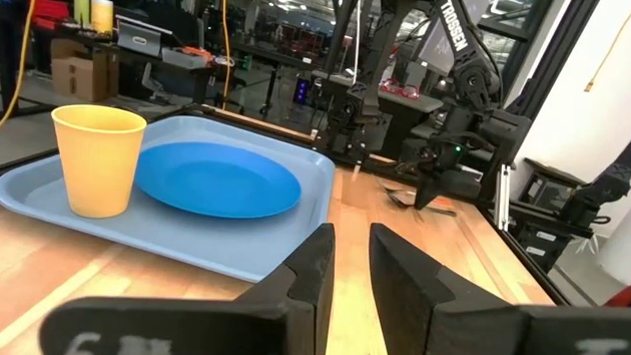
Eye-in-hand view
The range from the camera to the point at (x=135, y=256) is 33.7 centimetres.
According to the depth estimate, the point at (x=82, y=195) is 34.6 centimetres from the camera.
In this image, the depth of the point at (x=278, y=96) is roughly 345.2 centimetres.
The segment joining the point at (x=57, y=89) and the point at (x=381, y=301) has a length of 393.7 centimetres.
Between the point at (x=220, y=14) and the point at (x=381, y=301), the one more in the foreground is the point at (x=381, y=301).
